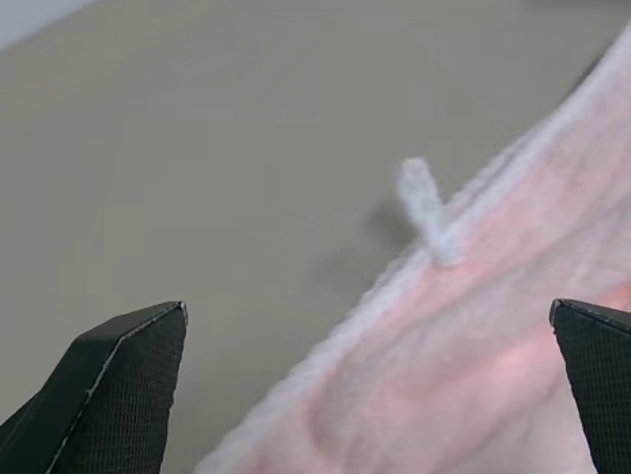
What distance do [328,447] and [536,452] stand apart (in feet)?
0.19

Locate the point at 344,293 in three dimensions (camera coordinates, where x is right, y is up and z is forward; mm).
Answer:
(11, -22, 209)

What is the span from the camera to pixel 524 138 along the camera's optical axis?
0.24 m

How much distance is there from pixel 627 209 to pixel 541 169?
0.126 ft

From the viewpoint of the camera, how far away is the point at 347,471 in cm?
14.8

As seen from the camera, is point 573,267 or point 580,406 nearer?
point 580,406

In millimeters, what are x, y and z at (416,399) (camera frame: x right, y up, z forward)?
(30, -49, 158)

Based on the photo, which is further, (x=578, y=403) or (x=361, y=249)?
(x=361, y=249)

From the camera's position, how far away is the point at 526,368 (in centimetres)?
15.9

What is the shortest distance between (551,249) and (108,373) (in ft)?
0.54

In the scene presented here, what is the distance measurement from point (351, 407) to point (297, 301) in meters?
0.06

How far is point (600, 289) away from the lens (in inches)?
6.86

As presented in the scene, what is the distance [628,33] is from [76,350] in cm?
31.2

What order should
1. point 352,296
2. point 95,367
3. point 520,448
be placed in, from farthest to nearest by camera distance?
point 352,296, point 520,448, point 95,367

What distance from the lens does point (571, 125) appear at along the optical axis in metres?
0.24

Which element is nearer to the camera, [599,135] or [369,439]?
[369,439]

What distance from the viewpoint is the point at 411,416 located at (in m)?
0.15

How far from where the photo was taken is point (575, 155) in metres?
0.23

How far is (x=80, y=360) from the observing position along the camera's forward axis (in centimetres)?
7.2

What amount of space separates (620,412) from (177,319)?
0.250 feet

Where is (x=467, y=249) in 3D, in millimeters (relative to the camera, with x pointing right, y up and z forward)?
(56, -5, 199)

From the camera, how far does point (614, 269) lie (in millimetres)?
179

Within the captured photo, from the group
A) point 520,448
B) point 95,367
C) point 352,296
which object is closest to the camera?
point 95,367
